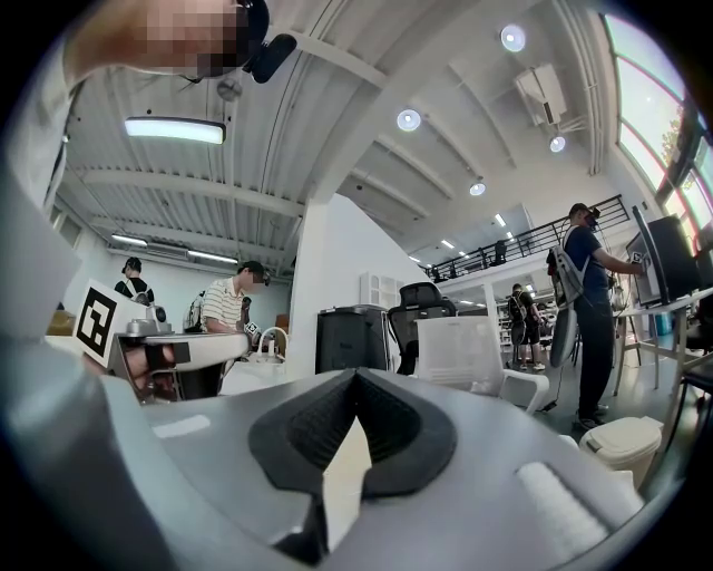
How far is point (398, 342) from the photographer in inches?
51.38

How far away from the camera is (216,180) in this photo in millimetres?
1717

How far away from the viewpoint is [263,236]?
322.6 centimetres

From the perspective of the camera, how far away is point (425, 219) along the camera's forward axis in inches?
275.48

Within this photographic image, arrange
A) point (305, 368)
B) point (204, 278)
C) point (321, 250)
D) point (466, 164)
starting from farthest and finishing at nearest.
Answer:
point (466, 164) > point (204, 278) > point (321, 250) > point (305, 368)

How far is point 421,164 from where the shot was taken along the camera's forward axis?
4728mm

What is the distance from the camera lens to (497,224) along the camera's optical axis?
5255mm

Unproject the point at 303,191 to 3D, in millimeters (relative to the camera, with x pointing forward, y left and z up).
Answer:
(2128, 718, 1308)

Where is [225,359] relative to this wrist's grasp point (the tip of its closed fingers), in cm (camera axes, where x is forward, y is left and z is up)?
(2.6, 12.0, -2.1)

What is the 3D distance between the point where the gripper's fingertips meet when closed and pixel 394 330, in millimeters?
1290

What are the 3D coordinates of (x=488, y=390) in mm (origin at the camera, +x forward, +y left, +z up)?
(669, -716, -570)

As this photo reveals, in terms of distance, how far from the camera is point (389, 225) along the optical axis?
717.5 cm

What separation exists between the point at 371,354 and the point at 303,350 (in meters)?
0.651

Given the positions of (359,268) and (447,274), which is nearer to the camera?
(359,268)

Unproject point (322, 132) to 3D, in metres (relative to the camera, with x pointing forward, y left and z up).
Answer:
(1.333, 0.325, 1.533)

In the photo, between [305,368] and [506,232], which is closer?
[305,368]

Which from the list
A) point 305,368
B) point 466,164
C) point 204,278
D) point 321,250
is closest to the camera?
point 305,368

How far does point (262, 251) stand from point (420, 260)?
262.54 inches

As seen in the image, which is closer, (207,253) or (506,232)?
(207,253)

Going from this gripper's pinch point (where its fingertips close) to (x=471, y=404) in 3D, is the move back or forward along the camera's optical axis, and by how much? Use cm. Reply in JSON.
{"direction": "back", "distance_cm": 4.9}

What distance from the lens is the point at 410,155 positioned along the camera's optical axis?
448.1cm

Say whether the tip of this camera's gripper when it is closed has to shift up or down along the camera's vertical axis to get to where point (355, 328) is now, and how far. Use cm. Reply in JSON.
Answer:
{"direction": "down", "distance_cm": 32.4}

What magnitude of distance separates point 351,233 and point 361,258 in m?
0.547

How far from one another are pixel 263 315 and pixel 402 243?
661.3cm

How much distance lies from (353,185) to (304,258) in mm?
4942

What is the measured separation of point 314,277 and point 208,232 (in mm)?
3126

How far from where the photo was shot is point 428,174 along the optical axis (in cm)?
491.1
